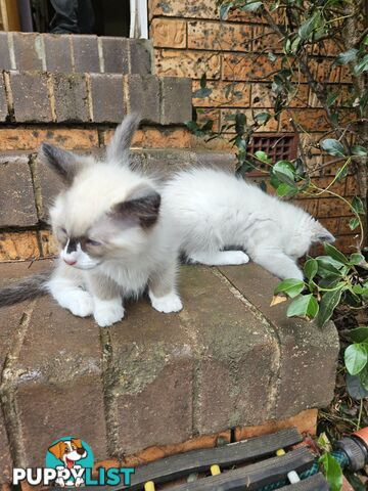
A gripper closing on the kitten seen at x=238, y=223 needs an opening of about 9.0 cm.
